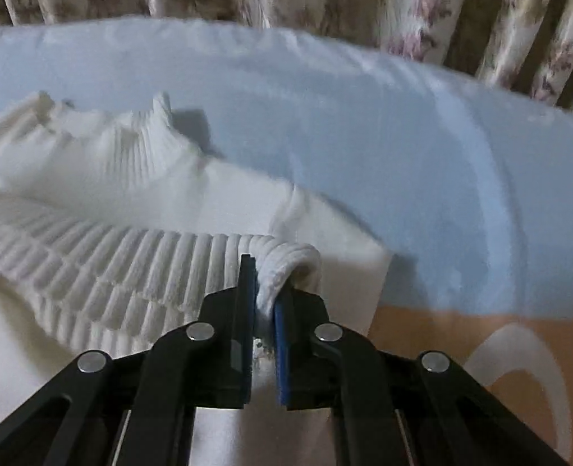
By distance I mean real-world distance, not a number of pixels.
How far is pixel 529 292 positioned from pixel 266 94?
22.5cm

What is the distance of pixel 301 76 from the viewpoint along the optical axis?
0.26 m

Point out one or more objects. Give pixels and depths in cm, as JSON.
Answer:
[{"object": "bed sheet", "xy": [370, 135], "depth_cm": 22.6}]

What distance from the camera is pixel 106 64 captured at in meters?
0.25

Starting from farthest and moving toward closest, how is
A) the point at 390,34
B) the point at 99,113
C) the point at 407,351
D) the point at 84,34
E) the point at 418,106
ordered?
the point at 390,34
the point at 84,34
the point at 418,106
the point at 99,113
the point at 407,351

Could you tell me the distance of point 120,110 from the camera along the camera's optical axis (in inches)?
8.83

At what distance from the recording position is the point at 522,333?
15.5 cm

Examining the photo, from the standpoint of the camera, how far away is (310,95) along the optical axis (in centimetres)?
24.4

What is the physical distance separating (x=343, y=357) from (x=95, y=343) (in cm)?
12.0

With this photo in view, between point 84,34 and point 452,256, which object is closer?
point 452,256

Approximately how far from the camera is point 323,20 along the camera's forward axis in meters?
0.45

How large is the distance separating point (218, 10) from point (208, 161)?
1.544ft

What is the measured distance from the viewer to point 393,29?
41.7 centimetres

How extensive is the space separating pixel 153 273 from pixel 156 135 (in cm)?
8.9

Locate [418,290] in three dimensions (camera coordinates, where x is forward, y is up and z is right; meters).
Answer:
(0.170, -0.031, 0.069)

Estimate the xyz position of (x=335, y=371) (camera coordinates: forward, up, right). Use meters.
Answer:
(0.072, -0.031, 0.011)

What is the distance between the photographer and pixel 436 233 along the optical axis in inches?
7.40

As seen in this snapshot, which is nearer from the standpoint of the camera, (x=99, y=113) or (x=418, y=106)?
(x=99, y=113)
